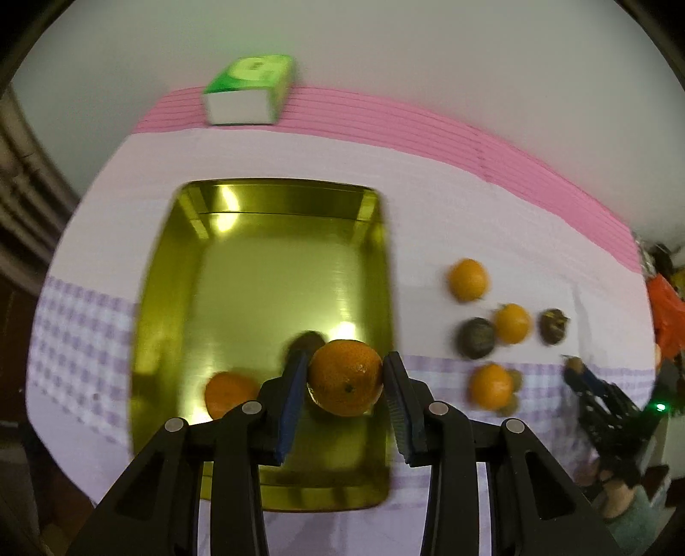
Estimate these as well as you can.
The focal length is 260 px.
Do you think pixel (283,223) or pixel (186,414) is closer to the camera?
Answer: Pixel (186,414)
Need the farther of pixel (152,266) and pixel (379,158) from the camera.
Answer: Pixel (379,158)
Please report the distance between the lens and pixel (480,276). In cm, please.
Answer: 21.1 cm
I need to know: is pixel (405,424) over 4 cm from the camera? Return a boolean.
Answer: True
